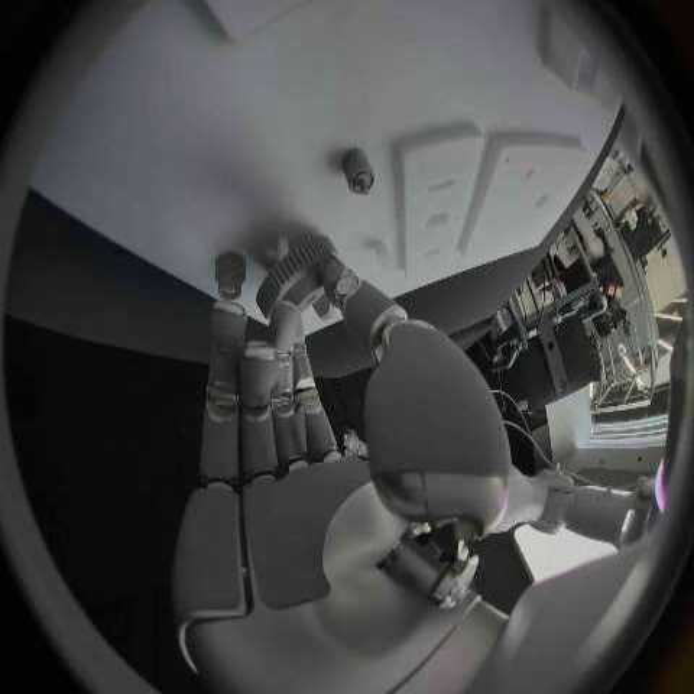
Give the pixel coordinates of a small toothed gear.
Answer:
[295, 273]

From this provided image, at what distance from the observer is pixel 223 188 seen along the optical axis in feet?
0.26

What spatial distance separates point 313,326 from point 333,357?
0.19m

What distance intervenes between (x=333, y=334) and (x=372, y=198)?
0.22m

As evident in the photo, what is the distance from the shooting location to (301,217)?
11.2 centimetres

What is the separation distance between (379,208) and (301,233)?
0.06 m

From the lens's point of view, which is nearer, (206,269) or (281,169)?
(281,169)

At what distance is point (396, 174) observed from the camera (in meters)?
0.10

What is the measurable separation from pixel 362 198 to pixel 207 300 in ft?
0.50

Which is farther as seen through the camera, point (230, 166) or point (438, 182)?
point (438, 182)

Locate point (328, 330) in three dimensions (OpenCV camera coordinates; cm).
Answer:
(-1.9, -2.0, 30.0)

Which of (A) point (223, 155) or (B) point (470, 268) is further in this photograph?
(B) point (470, 268)

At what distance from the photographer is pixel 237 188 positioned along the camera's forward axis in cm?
8.2

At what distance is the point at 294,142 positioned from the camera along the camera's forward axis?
72 millimetres

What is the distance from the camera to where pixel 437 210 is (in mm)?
121

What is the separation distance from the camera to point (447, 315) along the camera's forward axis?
0.40 metres

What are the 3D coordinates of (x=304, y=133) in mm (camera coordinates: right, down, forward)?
(-17, -79, 69)

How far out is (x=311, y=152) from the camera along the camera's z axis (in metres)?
0.08

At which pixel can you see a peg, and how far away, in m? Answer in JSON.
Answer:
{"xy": [357, 169], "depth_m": 0.081}
